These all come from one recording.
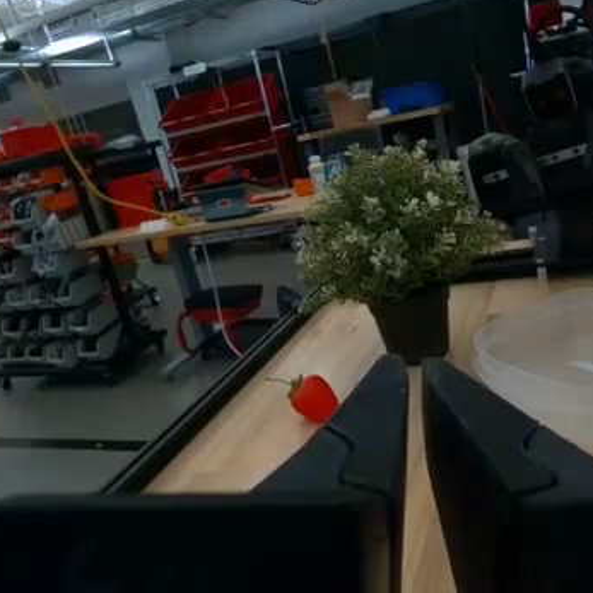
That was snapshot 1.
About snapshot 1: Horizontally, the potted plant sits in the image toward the right.
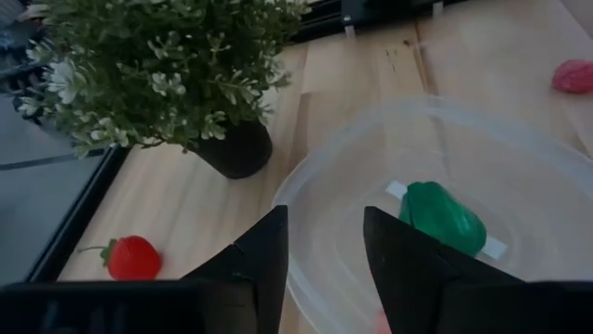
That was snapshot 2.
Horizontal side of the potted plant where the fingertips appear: right
